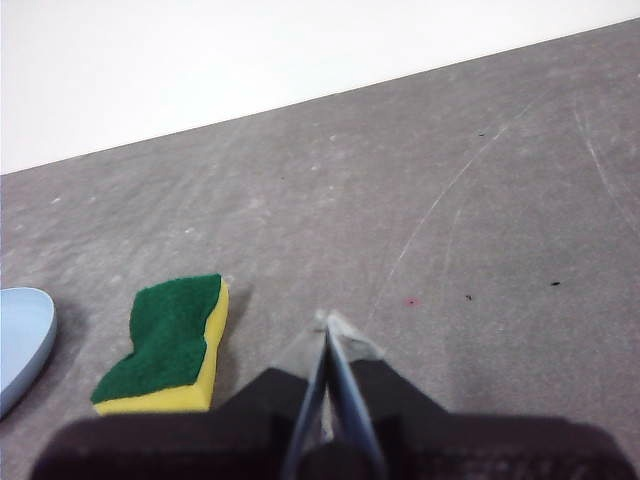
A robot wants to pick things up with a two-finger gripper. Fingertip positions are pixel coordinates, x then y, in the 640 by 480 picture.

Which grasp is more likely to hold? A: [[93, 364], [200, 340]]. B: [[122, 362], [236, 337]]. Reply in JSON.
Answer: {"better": "B", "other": "finger_hits_object"}

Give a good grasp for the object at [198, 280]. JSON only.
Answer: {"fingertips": [[125, 347], [238, 331]]}

